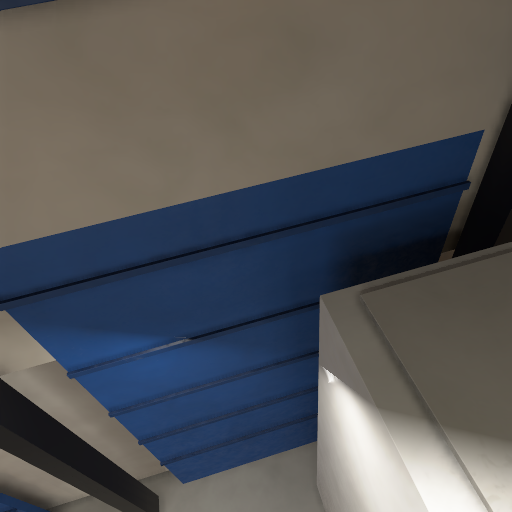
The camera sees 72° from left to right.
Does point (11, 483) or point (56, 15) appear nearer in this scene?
point (56, 15)

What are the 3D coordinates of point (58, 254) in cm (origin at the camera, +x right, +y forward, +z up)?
(-57.4, 102.6, 0.4)

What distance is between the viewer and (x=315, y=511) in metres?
2.462

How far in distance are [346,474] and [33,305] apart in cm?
127.1

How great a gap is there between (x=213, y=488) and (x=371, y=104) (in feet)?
9.161

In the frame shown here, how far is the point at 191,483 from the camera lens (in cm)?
267.2

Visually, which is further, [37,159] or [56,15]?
[37,159]

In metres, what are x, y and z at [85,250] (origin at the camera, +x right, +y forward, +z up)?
(-0.502, 1.039, 0.016)

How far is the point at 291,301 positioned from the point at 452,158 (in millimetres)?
770

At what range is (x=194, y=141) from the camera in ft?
2.956

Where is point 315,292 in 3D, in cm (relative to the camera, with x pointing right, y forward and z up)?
(24.5, 145.5, -15.0)

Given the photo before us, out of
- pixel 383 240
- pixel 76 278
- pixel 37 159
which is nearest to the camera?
pixel 37 159

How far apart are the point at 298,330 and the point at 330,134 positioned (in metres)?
0.927

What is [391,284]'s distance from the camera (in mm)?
1031

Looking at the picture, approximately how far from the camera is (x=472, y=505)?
2.135 feet

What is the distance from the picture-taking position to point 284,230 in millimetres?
1156

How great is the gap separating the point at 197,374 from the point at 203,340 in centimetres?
29.5

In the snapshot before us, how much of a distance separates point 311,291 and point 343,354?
1.676 feet

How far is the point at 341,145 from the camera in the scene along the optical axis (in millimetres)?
1017

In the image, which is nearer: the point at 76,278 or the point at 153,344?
the point at 76,278

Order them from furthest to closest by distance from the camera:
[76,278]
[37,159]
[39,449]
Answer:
1. [39,449]
2. [76,278]
3. [37,159]

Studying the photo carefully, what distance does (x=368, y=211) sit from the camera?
119.2cm

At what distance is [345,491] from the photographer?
1.463 metres
